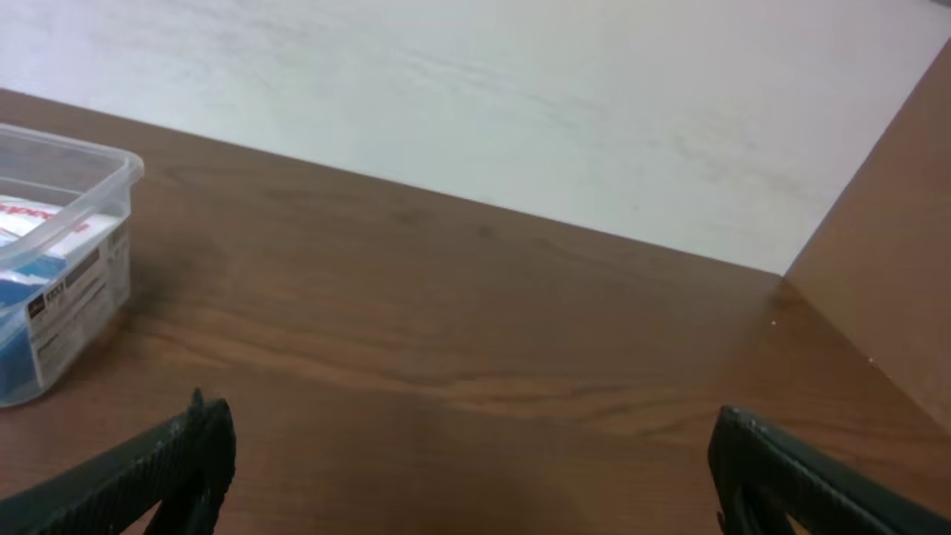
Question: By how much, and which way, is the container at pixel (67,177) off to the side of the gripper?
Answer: 10.1 inches left.

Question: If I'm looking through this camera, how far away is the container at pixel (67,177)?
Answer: Approximately 11.9 inches.

